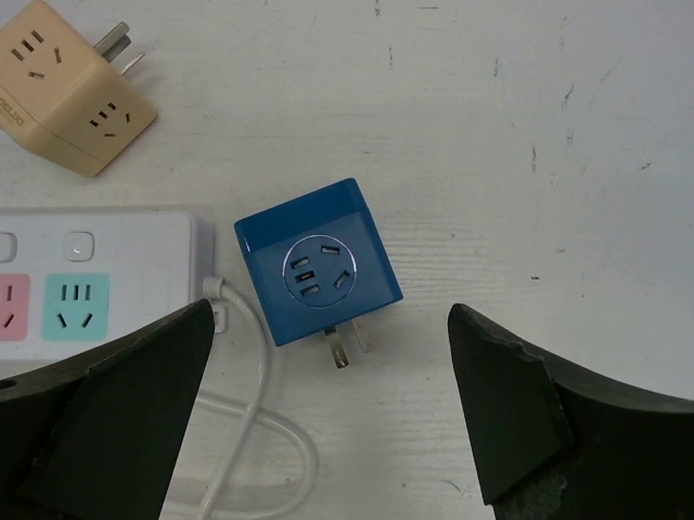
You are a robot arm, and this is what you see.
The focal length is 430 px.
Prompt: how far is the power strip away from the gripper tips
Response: 144 millimeters

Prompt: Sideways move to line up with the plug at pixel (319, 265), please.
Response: Left: 6 millimeters

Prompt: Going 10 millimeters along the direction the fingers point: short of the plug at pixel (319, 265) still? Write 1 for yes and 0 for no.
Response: 1

